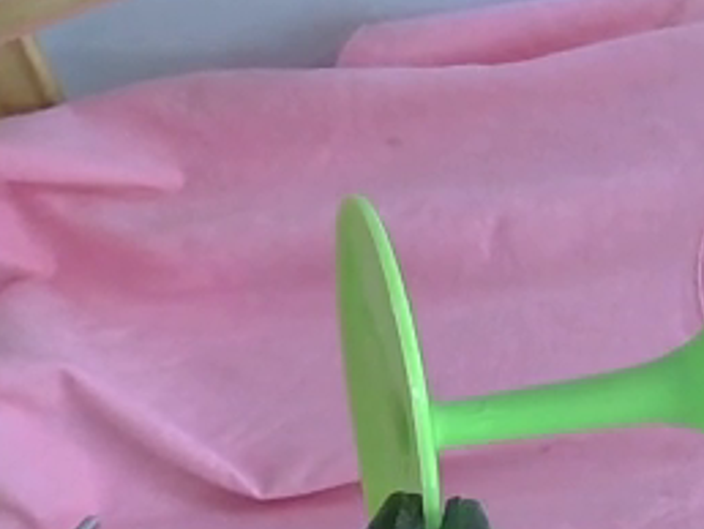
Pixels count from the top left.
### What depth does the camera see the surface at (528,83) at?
57.7 centimetres

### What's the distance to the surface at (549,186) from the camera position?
53.6 centimetres

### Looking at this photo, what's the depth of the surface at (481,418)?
16.5 centimetres

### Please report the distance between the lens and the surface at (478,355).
49.5 centimetres

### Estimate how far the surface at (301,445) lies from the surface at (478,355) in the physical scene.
9.2 centimetres

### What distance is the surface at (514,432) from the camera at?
16.7 centimetres

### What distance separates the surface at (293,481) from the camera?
47.7 centimetres

